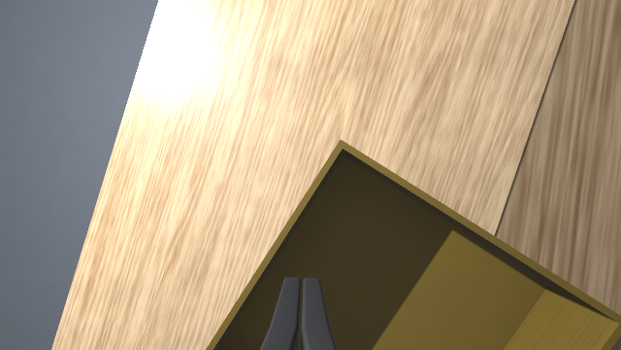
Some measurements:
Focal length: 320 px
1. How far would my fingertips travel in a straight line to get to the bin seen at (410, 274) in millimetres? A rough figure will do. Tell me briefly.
I'd put it at 193 millimeters.
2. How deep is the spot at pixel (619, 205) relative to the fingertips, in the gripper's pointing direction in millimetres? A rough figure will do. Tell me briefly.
The spot at pixel (619, 205): 152 millimeters.
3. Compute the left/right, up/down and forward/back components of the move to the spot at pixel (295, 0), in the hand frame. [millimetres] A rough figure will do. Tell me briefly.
Shift 11 millimeters to the left, 113 millimeters up and 235 millimeters forward.
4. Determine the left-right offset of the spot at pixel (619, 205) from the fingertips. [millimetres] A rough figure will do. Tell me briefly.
Close to 239 millimeters to the right.
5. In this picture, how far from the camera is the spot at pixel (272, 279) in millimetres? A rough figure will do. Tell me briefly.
That's 274 millimeters.
